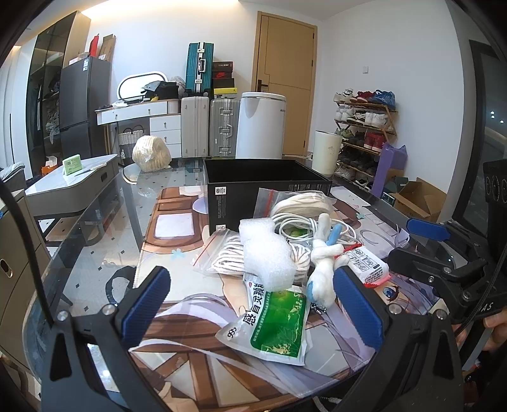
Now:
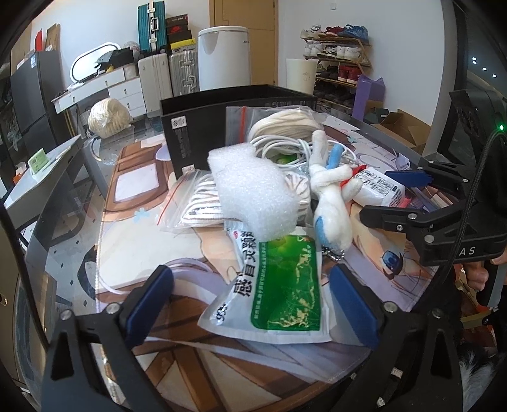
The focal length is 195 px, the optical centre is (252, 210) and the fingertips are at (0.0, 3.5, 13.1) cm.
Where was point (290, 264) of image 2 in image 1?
[285, 311]
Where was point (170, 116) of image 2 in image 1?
[215, 184]
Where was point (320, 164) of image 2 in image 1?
[322, 240]
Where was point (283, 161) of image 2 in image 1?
[295, 234]
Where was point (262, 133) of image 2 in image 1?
[282, 211]
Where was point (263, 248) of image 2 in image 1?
[268, 297]
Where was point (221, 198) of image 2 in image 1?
[246, 258]
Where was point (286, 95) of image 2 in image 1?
[307, 178]
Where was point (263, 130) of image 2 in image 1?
[284, 209]
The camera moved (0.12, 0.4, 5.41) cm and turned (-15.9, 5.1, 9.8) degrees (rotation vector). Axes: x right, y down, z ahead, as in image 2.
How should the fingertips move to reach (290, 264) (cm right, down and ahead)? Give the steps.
Match in image 1: (285, 311)
Lens distortion: too large to triangulate
Estimated depth ≈ 11.2 cm
Right of the camera ≈ 2.3 cm
Down from the camera ≈ 3.3 cm
Offset = (right, down, depth) − fingertips = (2.3, 3.3, 11.2) − (0.0, 3.5, 13.1) = (2.3, -0.2, -1.9) cm
Between the fingers? maybe
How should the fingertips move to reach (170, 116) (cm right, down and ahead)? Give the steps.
Match in image 1: (215, 184)
Lens distortion: too large to triangulate
Estimated depth ≈ 14.3 cm
Right of the camera ≈ -7.0 cm
Down from the camera ≈ -8.1 cm
Offset = (right, down, depth) − fingertips = (-7.0, -8.1, 14.3) − (0.0, 3.5, 13.1) = (-7.0, -11.6, 1.2) cm
Between the fingers? no
